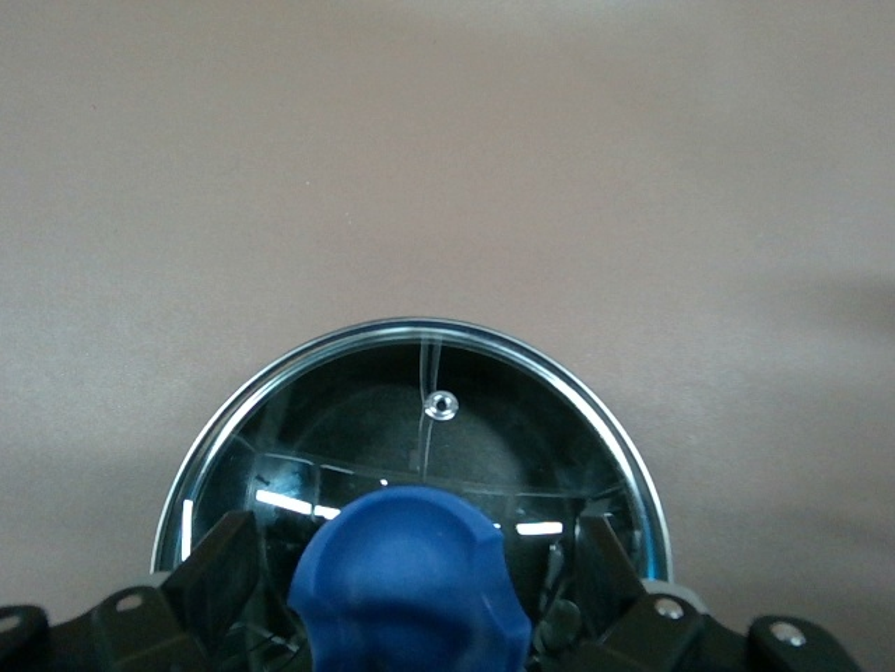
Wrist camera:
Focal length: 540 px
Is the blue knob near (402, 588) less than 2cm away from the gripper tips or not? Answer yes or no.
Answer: no
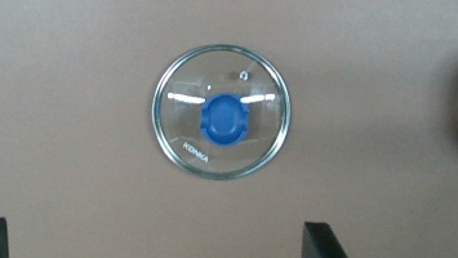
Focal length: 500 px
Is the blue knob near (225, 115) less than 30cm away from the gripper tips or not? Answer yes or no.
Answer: no
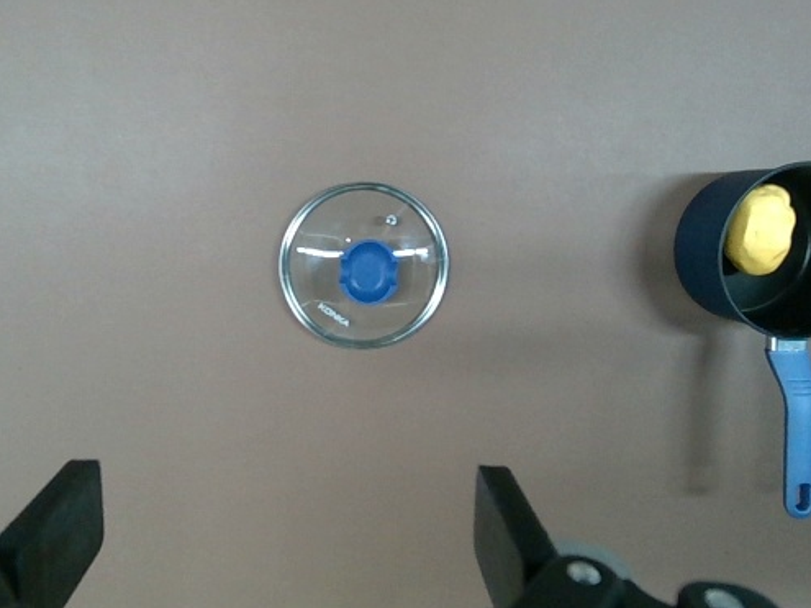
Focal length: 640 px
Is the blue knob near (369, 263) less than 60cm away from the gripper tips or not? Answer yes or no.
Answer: yes
